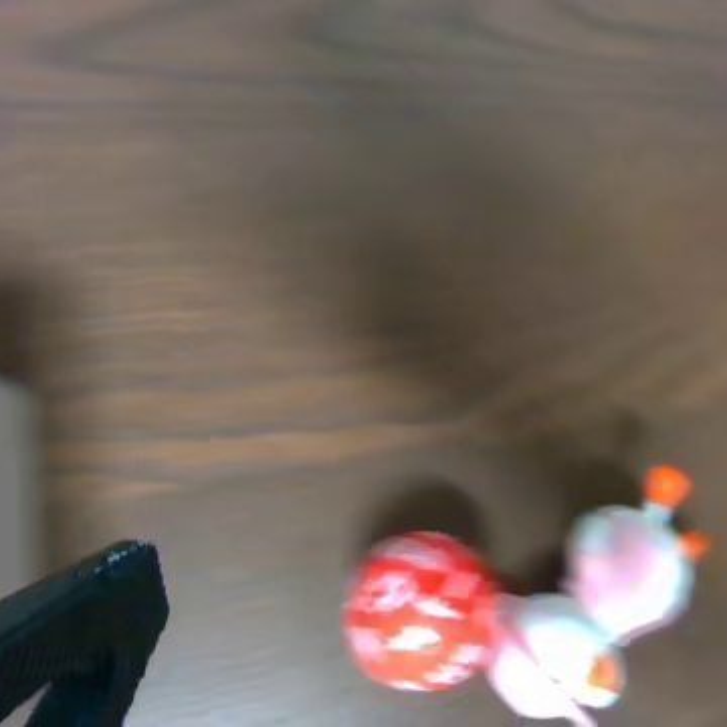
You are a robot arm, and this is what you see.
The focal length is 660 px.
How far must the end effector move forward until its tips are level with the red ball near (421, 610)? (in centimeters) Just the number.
12.0
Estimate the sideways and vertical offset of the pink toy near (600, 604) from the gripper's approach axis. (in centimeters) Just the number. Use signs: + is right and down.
(6.0, 14.6)
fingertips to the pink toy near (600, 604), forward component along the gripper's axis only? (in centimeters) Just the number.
14.6
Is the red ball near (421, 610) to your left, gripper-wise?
Yes
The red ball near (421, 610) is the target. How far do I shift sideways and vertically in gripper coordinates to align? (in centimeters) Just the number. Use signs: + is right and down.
(-1.7, 12.4)
